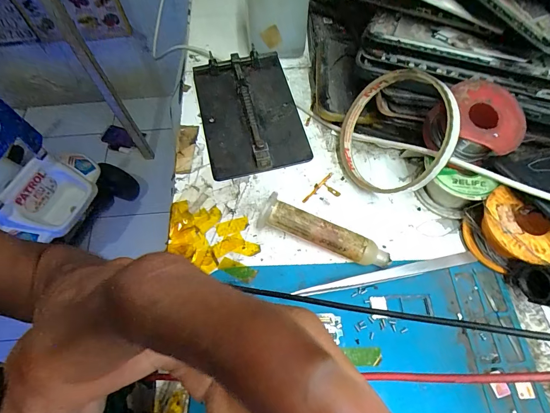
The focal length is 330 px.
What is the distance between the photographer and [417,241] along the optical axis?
0.228 m

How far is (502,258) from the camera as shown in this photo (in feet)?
0.696

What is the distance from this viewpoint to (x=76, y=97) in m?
1.629

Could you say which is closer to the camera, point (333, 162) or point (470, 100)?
point (470, 100)

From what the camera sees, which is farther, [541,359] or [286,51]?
[286,51]

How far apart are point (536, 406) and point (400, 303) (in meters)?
0.086

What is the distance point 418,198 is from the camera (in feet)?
0.796

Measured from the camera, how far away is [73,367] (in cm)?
6.4

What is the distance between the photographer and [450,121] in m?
0.193

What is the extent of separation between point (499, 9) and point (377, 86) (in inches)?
3.10

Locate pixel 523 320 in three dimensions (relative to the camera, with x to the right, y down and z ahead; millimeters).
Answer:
(155, 71, 205)

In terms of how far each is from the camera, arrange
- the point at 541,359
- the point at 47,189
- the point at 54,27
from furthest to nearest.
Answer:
the point at 54,27
the point at 47,189
the point at 541,359

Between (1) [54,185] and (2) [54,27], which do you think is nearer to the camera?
(1) [54,185]

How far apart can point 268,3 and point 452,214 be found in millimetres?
222

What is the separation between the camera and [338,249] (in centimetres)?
21.1

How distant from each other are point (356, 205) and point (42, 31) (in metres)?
1.624

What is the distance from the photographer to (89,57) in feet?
3.530

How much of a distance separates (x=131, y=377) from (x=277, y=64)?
27.8 cm

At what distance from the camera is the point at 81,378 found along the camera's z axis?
0.218ft

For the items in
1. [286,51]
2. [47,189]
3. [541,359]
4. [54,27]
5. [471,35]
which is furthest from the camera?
[54,27]

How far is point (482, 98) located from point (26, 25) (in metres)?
1.701

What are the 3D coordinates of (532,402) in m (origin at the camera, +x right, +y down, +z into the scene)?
(0.143, 0.109, 0.183)

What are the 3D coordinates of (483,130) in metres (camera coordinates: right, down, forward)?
(0.128, -0.046, 0.201)
